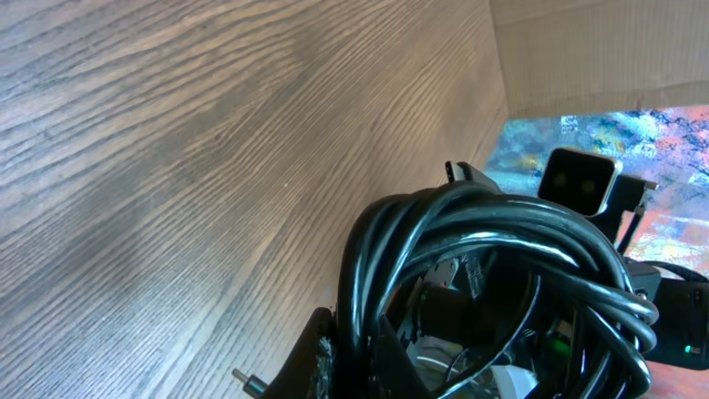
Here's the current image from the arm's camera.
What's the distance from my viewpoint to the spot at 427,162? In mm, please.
Close to 513 mm.
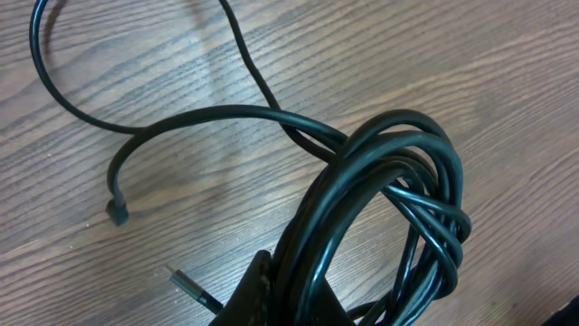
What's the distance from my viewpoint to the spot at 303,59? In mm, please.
Close to 267 mm.
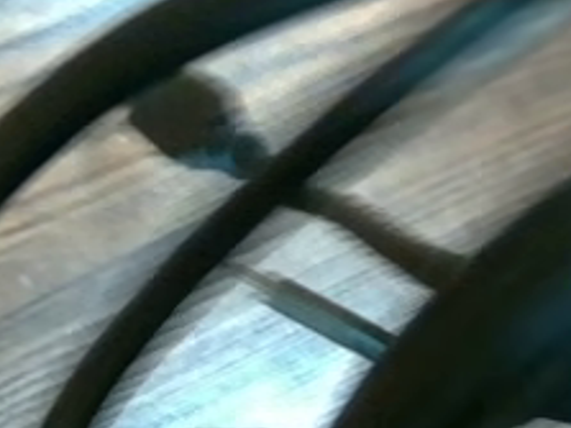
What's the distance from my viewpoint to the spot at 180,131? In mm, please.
Close to 236 mm.
